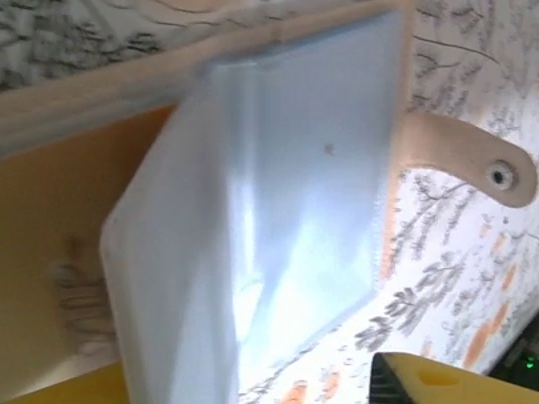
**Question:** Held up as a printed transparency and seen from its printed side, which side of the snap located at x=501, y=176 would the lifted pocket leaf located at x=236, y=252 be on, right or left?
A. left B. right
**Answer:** A.

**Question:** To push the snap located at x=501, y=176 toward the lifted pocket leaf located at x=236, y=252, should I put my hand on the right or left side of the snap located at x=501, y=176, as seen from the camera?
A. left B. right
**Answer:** B.

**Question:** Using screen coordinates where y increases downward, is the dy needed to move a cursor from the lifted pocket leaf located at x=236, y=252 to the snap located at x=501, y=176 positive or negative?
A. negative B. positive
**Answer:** A.

